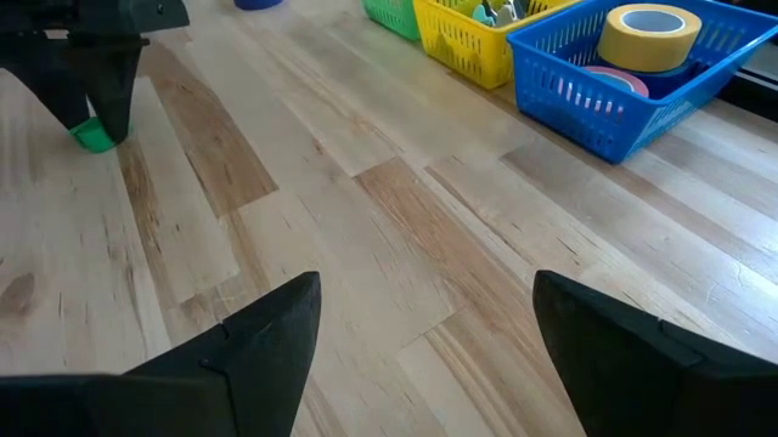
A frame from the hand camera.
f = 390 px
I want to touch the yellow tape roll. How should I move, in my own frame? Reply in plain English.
16.3 cm right, 8.2 cm up and 20.0 cm forward, relative to the hand.
